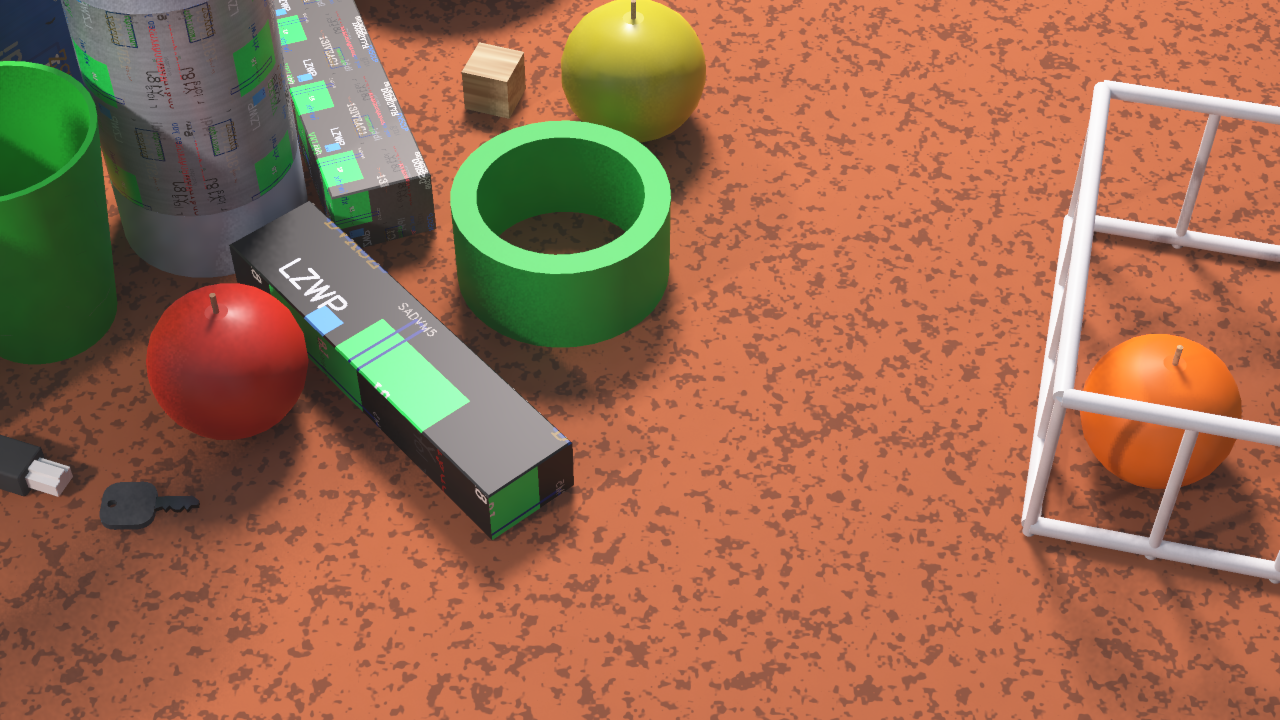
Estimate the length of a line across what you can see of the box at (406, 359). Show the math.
Physical size ≈ 5.1 cm
Endpoints: (359, 407), (442, 324)
Size in the image = √((442 - 359)² + (407 - 324)²) = 117 px
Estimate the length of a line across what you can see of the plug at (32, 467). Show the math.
Physical size ≈ 2.1 cm
Endpoints: (24, 496), (39, 447)
Size in the image = √((39 - 24)² + (496 - 447)²) = 51 px
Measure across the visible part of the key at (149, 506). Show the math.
Physical size ≈ 4.1 cm
Endpoints: (101, 506), (198, 506)
Size in the image = 198 - 101 = 97 px
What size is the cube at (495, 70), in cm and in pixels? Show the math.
Physical size ≈ 3.4 cm
Endpoints: (486, 113), (501, 47)
Size in the image = √((501 - 486)² + (113 - 47)²) = 68 px
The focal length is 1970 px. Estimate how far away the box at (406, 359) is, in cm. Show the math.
Distance = focal length × physical size / size in the image = 1970 × 5.1 / 117 = 85.9 cm
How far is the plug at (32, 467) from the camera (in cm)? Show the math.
Distance = focal length × physical size / size in the image = 1970 × 2.1 / 51 = 81.1 cm
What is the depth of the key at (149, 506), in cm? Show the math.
Distance = focal length × physical size / size in the image = 1970 × 4.1 / 97 = 83.3 cm
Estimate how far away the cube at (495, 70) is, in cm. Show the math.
Distance = focal length × physical size / size in the image = 1970 × 3.4 / 68 = 98.5 cm
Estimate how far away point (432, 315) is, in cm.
86.1
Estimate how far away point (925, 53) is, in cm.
102.6
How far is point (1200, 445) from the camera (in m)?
0.798
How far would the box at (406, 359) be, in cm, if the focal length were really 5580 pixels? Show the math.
Distance = focal length × physical size / size in the image = 5580 × 5.1 / 117 = 243.2 cm
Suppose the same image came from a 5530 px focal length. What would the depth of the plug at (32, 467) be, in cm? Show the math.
Distance = focal length × physical size / size in the image = 5530 × 2.1 / 51 = 227.7 cm
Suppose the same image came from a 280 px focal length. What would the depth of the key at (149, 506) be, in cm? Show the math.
Distance = focal length × physical size / size in the image = 280 × 4.1 / 97 = 11.8 cm
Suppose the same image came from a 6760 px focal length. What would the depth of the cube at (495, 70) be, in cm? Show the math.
Distance = focal length × physical size / size in the image = 6760 × 3.4 / 68 = 338.0 cm
